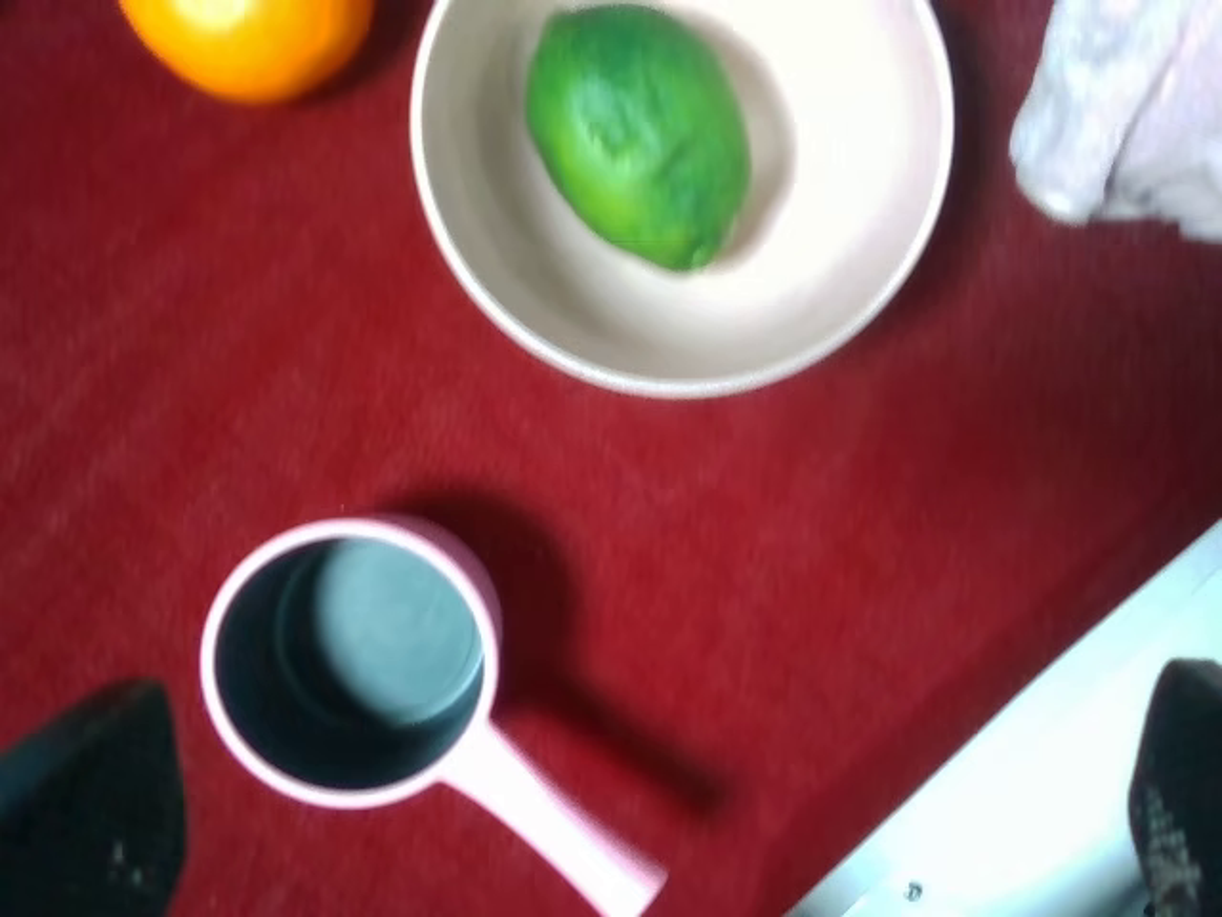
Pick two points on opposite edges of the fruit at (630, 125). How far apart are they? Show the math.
Physical size ≈ 7.2 cm
Edges: (528, 80), (750, 178)
Size in the image = √((750 − 528)² + (178 − 80)²) = 243 px
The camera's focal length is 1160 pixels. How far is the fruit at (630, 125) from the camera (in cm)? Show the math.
Depth = focal length × physical size / size in the image = 1160 × 7.2 / 243 = 34.4 cm
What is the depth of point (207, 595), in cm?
40.5
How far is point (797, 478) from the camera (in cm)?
40.0
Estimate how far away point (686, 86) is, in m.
0.331
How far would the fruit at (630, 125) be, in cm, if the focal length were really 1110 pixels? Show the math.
Depth = focal length × physical size / size in the image = 1110 × 7.2 / 243 = 32.9 cm
